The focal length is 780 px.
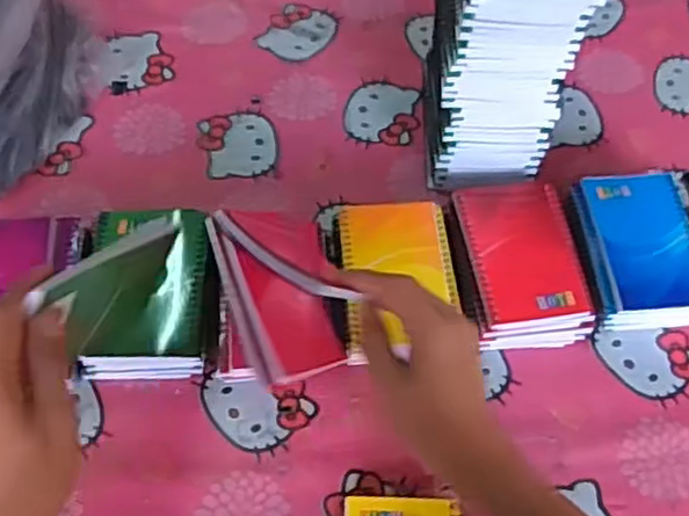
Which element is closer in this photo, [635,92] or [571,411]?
[571,411]

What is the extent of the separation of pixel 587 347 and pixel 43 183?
503mm

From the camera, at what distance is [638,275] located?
0.633 meters

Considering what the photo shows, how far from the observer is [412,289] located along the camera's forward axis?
18.73 inches

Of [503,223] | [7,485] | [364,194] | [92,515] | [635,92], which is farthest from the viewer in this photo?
[635,92]

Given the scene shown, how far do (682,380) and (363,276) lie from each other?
315mm

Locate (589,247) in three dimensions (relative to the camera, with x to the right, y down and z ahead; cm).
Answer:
(20.7, -0.9, 65.2)

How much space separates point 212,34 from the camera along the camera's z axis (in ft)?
2.729

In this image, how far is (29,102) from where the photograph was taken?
0.720 m

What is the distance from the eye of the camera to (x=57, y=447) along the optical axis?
39.9 centimetres

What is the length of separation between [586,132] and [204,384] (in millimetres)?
443

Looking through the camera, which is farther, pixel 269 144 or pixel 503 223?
pixel 269 144

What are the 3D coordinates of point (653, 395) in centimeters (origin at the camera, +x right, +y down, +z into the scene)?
(24.9, 11.1, 62.3)

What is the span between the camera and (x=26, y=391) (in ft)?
1.303

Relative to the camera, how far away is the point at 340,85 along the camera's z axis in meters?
0.790

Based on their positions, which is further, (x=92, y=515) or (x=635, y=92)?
(x=635, y=92)

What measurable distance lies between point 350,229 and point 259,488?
217 millimetres

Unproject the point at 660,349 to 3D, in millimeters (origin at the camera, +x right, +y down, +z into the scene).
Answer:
(264, 76, 645)

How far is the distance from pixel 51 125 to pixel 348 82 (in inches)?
11.38

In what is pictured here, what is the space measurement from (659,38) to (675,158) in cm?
16.7

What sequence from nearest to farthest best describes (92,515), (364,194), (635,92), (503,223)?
(92,515) → (503,223) → (364,194) → (635,92)

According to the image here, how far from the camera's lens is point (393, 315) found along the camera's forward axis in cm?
46.7

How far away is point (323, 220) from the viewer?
0.687m
